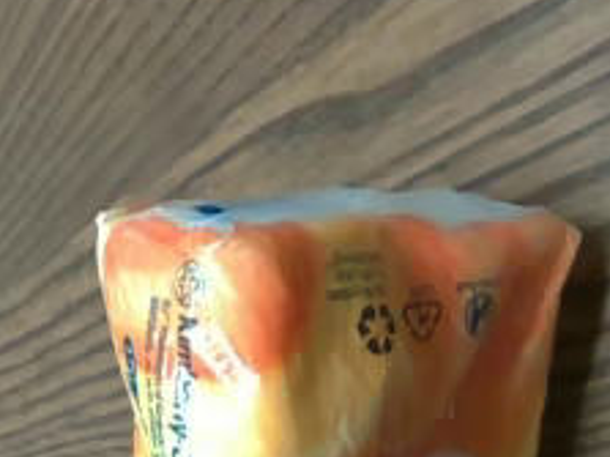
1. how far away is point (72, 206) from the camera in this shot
Roughly 21.2 cm from the viewpoint.
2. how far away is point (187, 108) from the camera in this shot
Roughly 17.5 cm from the viewpoint.
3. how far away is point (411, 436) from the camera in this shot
Roughly 9.2 cm from the viewpoint.
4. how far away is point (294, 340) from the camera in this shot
Roughly 8.0 cm from the viewpoint.
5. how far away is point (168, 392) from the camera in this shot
Roughly 8.6 cm from the viewpoint.
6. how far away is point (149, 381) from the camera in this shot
Roughly 9.1 cm from the viewpoint.
